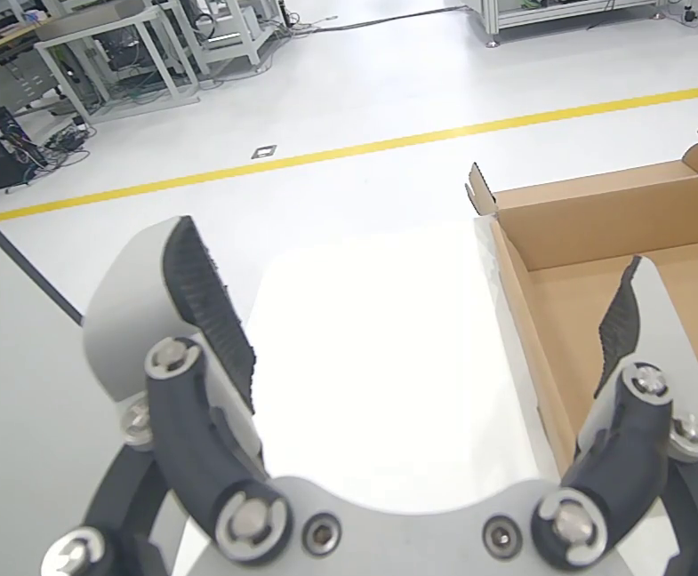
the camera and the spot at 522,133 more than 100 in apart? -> no
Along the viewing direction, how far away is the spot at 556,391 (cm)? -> 23.3 cm
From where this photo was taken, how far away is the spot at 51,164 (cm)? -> 299.5 cm
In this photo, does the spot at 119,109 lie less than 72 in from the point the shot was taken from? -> no
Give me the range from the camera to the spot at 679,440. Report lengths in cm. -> 7.2 cm
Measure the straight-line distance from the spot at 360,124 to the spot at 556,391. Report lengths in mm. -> 2215 mm
